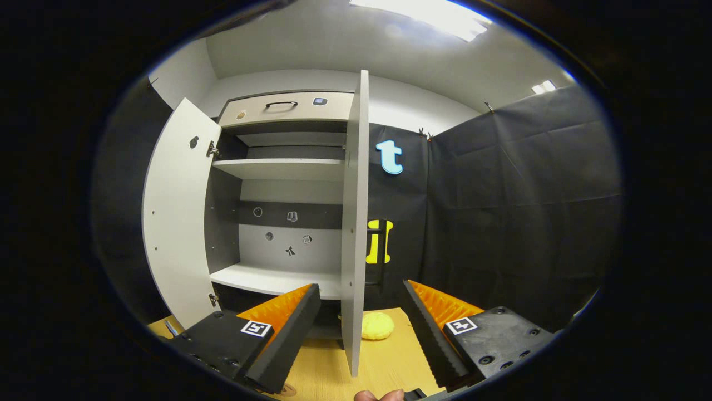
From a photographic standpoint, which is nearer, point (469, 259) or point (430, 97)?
point (469, 259)

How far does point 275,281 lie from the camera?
1.721 feet

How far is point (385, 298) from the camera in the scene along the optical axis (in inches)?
41.79

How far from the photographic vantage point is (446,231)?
100.4cm

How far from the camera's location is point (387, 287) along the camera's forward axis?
1.076 metres

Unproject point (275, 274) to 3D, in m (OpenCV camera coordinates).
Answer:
(-0.321, 0.307, 0.598)

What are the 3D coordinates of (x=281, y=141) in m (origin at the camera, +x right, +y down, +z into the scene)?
(-0.324, -0.305, 0.668)

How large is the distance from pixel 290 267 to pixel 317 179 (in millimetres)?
450

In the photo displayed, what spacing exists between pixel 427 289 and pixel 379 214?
3.326 ft

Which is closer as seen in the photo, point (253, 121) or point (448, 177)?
point (253, 121)

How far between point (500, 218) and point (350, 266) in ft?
2.698

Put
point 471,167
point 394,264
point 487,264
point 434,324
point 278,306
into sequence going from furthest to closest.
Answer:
1. point 394,264
2. point 471,167
3. point 487,264
4. point 278,306
5. point 434,324

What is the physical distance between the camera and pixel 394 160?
3.949ft

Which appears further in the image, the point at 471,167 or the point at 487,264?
the point at 471,167

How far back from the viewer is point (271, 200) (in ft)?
2.354

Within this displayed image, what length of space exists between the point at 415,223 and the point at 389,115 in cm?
110.5

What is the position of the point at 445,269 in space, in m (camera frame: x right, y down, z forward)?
(0.539, 0.450, 0.934)

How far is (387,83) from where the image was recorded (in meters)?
1.767

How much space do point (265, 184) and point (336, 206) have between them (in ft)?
1.131

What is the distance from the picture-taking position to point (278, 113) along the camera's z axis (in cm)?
48.0

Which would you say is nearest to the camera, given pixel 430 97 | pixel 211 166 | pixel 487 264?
pixel 211 166

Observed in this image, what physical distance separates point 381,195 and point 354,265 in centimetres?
94.7

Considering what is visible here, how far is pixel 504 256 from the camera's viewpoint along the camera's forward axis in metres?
0.600
